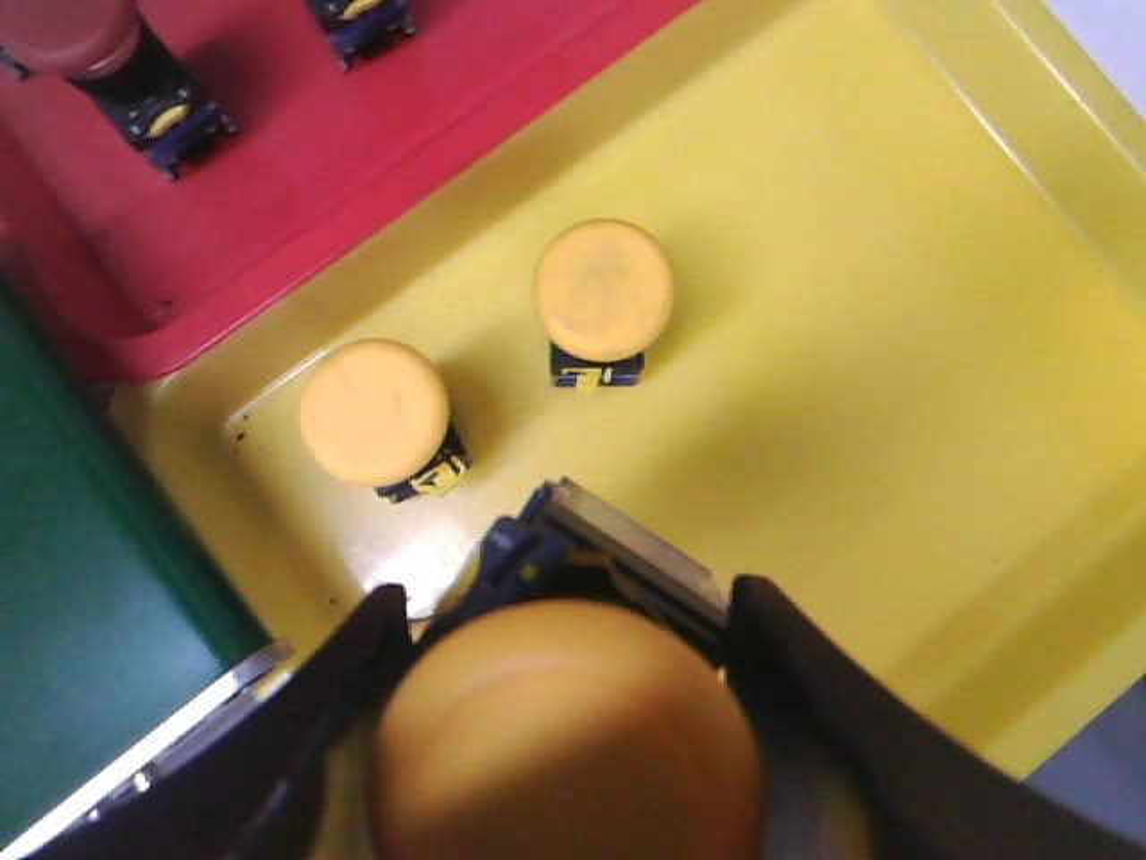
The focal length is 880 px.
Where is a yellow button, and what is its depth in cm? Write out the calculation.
Position in the image: (602, 278)
Opposite edges: (603, 219), (603, 361)
Size in pixels = 361 - 219 = 142 px
Physical size ≈ 3.8 cm
Depth = focal length * physical size / size in pixels = 880 * 3.8 / 142 = 23.5 cm
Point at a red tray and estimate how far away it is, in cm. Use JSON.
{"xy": [140, 267], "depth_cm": 30.2}
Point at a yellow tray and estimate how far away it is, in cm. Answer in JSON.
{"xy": [885, 416], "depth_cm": 30.2}
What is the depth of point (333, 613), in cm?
29.1
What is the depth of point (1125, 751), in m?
0.287
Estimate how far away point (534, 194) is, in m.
0.310
